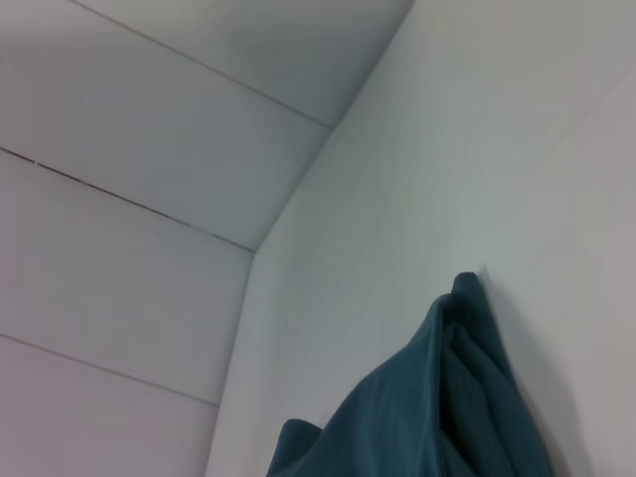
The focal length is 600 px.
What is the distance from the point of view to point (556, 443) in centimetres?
29.9

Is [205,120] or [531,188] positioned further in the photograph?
[205,120]

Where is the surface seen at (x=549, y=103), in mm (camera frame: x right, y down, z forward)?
(162, -99, 438)

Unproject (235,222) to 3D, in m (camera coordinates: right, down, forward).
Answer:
(-0.189, -0.039, 1.274)

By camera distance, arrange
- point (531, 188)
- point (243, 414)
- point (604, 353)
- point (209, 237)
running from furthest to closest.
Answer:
1. point (209, 237)
2. point (243, 414)
3. point (531, 188)
4. point (604, 353)

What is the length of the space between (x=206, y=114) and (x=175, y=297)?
0.354m

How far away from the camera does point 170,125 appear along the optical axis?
1114mm

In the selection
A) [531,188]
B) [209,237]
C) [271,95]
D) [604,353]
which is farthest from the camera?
[209,237]

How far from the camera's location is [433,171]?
1.928 feet

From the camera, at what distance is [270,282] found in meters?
1.084

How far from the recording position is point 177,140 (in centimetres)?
113.6

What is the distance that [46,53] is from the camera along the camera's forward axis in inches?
40.10

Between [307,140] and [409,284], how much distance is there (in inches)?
25.66

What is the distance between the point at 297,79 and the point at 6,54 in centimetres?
48.9

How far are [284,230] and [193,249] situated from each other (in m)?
0.221

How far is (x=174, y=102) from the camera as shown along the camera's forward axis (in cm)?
108.1

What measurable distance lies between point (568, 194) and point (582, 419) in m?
0.143

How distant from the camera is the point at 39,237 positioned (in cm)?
109.8

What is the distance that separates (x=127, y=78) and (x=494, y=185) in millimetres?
787

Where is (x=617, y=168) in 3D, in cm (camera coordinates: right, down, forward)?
(16.4, -4.0, 33.9)

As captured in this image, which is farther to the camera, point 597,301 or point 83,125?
point 83,125

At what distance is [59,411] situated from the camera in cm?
93.7
